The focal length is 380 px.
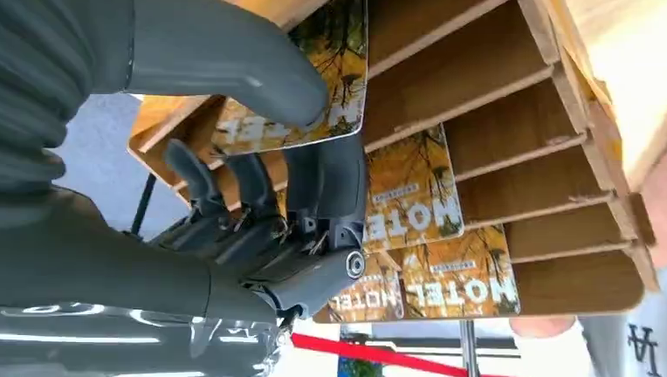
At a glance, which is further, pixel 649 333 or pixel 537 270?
pixel 649 333

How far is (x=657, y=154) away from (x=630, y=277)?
18.0 centimetres

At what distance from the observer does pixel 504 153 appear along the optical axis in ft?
0.489

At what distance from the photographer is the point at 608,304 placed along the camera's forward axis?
0.160 m

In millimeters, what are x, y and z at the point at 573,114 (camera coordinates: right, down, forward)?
(80, -25, 129)

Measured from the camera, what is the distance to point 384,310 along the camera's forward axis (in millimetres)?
205

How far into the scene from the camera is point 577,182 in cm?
14.7

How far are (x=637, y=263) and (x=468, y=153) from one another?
3.07 inches

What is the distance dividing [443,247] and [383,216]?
4.1 centimetres

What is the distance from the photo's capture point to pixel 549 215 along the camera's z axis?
169 mm

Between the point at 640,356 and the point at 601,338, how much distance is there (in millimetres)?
49

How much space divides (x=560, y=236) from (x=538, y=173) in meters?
0.030

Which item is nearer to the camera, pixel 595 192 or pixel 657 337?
pixel 595 192

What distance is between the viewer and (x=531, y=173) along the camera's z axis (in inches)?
6.30

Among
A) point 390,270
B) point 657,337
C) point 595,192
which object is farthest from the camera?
point 657,337

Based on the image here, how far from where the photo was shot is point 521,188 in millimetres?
160

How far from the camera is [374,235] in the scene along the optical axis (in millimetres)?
172

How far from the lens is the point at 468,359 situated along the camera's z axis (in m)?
1.791

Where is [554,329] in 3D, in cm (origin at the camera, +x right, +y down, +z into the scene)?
(29.8, 19.1, 51.3)

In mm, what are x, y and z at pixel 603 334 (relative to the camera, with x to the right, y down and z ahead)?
(435, 236, 614)

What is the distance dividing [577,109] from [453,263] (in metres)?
0.089

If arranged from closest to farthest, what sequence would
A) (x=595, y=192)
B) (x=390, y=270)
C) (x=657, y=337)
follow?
1. (x=595, y=192)
2. (x=390, y=270)
3. (x=657, y=337)

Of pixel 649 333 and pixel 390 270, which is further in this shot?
pixel 649 333
